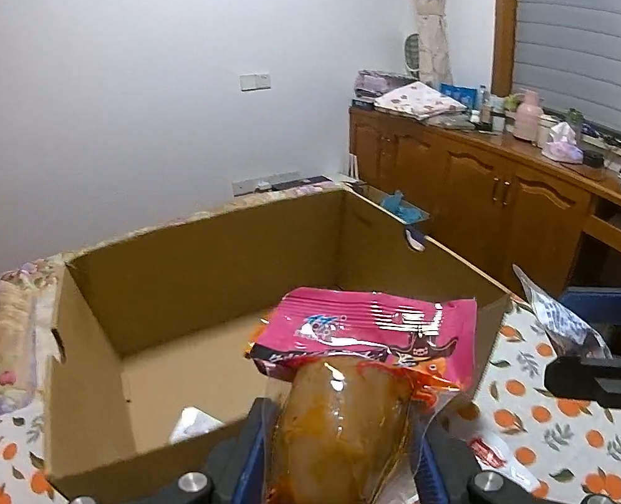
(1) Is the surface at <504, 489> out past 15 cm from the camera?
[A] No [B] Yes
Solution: A
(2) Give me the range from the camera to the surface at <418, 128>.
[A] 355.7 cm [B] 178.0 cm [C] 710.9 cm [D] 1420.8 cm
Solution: B
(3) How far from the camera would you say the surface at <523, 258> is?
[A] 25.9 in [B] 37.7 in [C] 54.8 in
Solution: C
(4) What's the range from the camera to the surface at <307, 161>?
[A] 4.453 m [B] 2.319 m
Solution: B
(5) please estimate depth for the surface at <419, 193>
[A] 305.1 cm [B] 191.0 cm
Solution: B
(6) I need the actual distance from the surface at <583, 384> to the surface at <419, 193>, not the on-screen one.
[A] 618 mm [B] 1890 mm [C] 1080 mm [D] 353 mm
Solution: B
